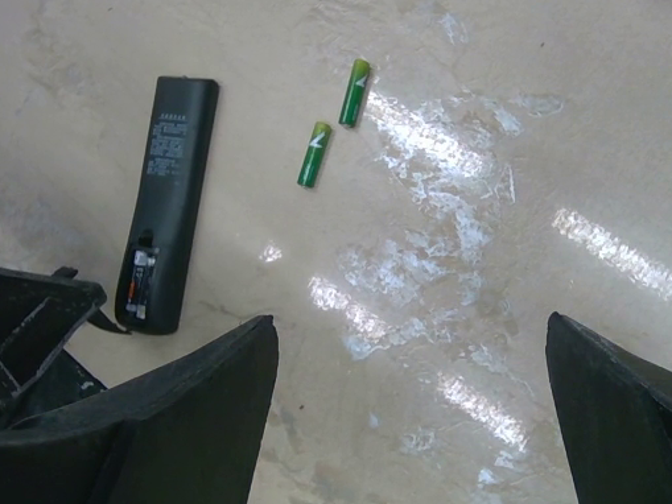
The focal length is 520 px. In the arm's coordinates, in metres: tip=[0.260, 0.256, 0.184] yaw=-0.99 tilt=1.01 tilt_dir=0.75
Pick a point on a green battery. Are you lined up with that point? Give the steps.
Green battery: pixel (361, 70)
Going straight down, the gripper lands at: (488, 324)
Gap right in the picture: about -0.077 m
Gap up in the picture: about 0.164 m
Picture right, in the arm's axes = (cos(yaw), sin(yaw)) = (cos(-0.99), sin(-0.99)) = (0.549, -0.836)
Picture up, in the arm's axes = (-sin(yaw), cos(yaw)) = (0.836, 0.549)
Move = gap right * picture right + gap up * picture up = -0.077 * (0.549, -0.836) + 0.164 * (0.836, 0.549) = (0.095, 0.154) m
Goal = tip + move = (0.260, 0.256) + (0.095, 0.154) = (0.355, 0.410) m
Length of the move = sqrt(0.095^2 + 0.154^2) = 0.181 m
Lined up (within 0.02 m)? 0.181 >= 0.02, so no
